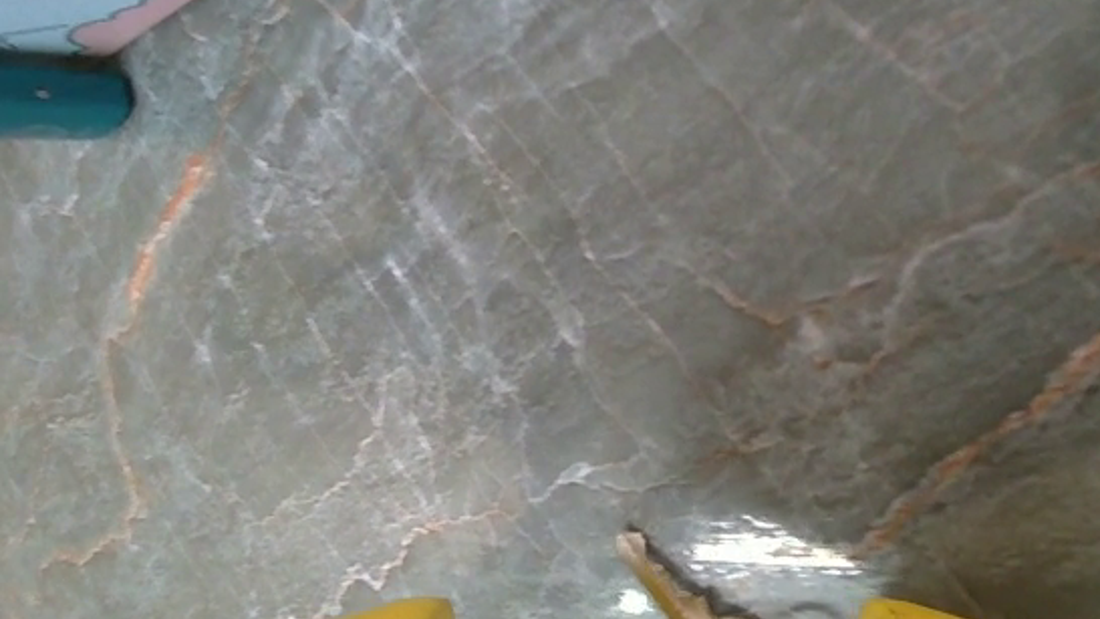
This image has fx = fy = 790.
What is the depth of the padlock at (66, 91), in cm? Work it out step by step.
Physical size ≈ 1.5 cm
Edge pixels: (64, 138), (68, 62)
Size in pixels = √((68 - 64)² + (138 - 62)²) = 76 px
Depth = focal length · physical size / size in pixels = 790 · 1.5 / 76 = 15.6 cm
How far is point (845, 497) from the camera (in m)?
0.094
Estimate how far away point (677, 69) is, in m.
0.093
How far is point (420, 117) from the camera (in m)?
0.117
